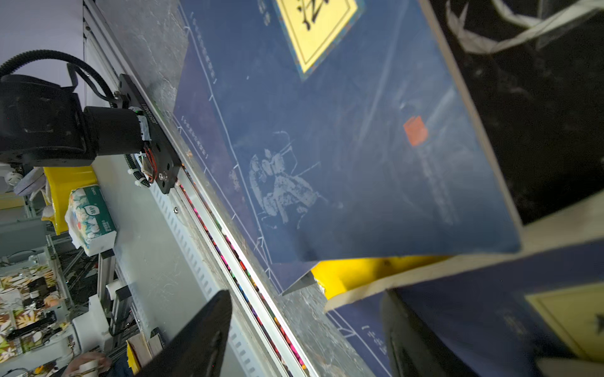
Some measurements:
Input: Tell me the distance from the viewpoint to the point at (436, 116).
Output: 5.8 cm.
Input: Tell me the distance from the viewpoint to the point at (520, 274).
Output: 6.9 cm.
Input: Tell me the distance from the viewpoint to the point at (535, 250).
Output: 6.5 cm.
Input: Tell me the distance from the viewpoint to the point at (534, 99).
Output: 7.1 cm.
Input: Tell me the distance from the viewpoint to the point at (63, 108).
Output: 23.2 cm.
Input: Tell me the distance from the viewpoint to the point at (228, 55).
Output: 12.3 cm.
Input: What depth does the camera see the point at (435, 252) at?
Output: 6.8 cm.
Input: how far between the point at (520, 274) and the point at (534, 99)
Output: 5.5 cm.
